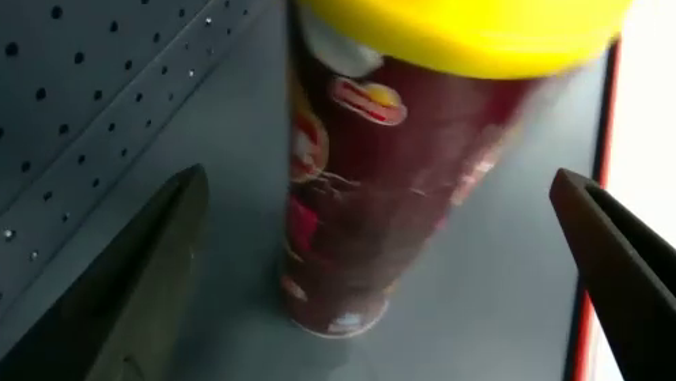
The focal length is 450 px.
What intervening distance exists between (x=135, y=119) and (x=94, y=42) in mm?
59

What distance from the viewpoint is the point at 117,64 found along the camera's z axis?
0.254 m

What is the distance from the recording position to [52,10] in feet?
0.686

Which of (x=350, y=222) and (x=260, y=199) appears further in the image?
(x=260, y=199)

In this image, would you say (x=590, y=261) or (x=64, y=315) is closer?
(x=64, y=315)

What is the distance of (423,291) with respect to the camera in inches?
10.49

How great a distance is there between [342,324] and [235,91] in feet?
0.644

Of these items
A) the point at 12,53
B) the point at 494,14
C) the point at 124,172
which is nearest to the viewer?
the point at 494,14

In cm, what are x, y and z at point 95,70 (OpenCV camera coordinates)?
(-12.7, -6.3, 24.0)

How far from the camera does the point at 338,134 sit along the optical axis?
0.333ft

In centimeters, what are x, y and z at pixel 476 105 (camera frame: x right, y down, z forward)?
(2.7, -1.7, 8.8)

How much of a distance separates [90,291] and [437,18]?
0.257 ft

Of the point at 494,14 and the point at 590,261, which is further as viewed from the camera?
the point at 590,261

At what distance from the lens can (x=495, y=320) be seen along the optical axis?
0.856 ft

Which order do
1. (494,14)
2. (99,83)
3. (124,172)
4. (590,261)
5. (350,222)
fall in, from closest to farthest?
(494,14)
(590,261)
(350,222)
(99,83)
(124,172)

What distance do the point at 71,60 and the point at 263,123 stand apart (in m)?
0.127

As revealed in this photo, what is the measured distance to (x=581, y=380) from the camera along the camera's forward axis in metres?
0.248

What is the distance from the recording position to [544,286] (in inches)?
10.82

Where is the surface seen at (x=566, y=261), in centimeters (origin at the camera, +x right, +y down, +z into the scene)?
(14.8, 4.6, 28.5)

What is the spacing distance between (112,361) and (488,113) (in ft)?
0.274

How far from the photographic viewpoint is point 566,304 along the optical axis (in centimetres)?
27.0

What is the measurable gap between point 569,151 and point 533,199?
0.192 ft

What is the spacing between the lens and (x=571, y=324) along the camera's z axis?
263 millimetres
